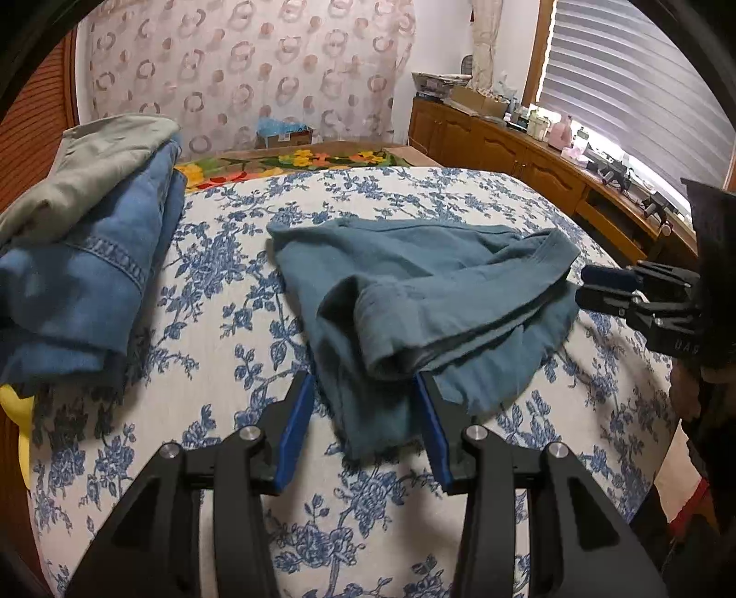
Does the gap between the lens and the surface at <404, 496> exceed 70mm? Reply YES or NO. YES
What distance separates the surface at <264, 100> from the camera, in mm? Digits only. 1428
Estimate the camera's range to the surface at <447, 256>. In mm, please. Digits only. 218
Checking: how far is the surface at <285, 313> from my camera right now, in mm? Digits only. 180
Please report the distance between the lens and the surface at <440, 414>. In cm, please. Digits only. 8.7
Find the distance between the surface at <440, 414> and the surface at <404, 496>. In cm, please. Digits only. 6.1
